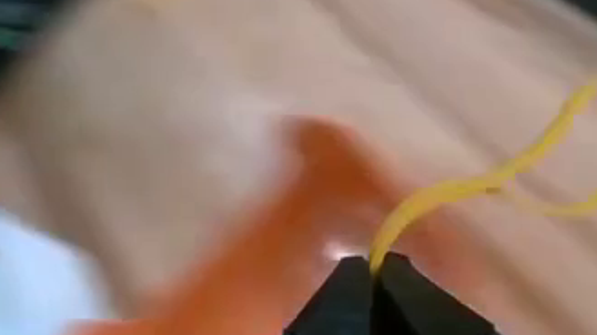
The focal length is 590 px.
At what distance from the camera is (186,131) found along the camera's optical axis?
1.514ft

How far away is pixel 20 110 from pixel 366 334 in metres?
0.586

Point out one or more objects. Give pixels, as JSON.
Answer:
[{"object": "yellow rubber band", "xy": [530, 166]}]

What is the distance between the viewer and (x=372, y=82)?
1.284ft

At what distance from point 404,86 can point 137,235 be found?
22.4cm

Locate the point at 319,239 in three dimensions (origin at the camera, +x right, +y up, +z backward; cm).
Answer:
(1.3, -4.4, -35.7)

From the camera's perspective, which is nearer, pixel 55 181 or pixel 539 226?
pixel 539 226

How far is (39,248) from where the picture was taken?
0.433m

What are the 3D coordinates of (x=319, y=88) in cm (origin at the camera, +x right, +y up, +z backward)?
(1.5, 5.5, -41.2)

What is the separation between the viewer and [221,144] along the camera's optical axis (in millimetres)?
438

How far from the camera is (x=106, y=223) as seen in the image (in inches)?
18.34

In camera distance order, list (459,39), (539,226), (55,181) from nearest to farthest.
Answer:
(539,226) → (459,39) → (55,181)

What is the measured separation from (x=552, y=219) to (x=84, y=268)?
13.03 inches

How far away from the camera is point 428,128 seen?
357mm

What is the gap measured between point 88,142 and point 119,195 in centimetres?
7.4

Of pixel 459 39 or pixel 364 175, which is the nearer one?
pixel 364 175

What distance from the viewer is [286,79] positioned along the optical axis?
43.0 centimetres

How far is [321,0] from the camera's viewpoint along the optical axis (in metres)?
0.443
